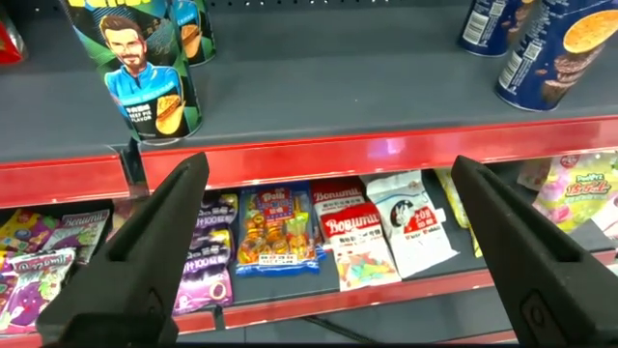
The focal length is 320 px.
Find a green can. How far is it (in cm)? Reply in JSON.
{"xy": [127, 32], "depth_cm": 21.5}
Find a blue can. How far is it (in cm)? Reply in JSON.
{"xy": [574, 25], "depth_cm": 27.6}
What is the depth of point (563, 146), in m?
0.335
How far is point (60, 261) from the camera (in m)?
0.611
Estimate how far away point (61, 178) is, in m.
0.284
